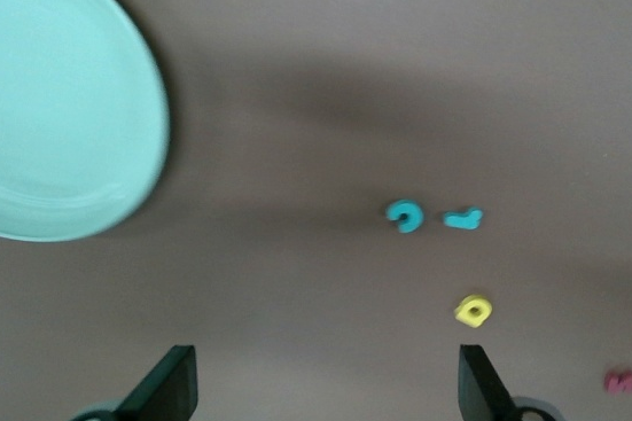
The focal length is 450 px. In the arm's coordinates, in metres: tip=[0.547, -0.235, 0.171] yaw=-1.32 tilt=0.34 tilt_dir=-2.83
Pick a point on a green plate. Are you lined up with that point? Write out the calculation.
Green plate: pixel (79, 118)
Where the gripper would land: (336, 170)
Offset right in the image: about -0.173 m
Offset up in the image: about 0.044 m
Image right, in the arm's axes = (cos(yaw), sin(yaw)) = (cos(-1.32), sin(-1.32)) = (0.248, -0.969)
Image up, in the arm's axes = (-sin(yaw), cos(yaw)) = (0.969, 0.248)
Move = offset right * image right + offset up * image up = -0.173 * (0.248, -0.969) + 0.044 * (0.969, 0.248) = (0.000, 0.179) m
New position = tip + move = (0.547, -0.235) + (0.000, 0.179) = (0.547, -0.056) m
Length of the move = sqrt(0.000^2 + 0.179^2) = 0.179 m
Lined up (within 0.02 m)? 0.179 >= 0.02, so no
